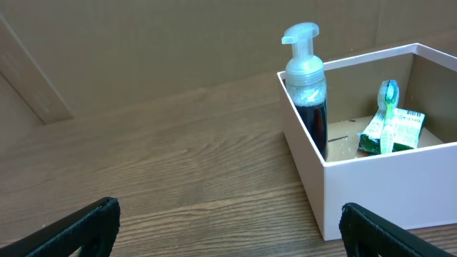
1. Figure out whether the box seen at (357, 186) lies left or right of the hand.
right
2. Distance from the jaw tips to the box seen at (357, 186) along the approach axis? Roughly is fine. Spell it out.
seven centimetres
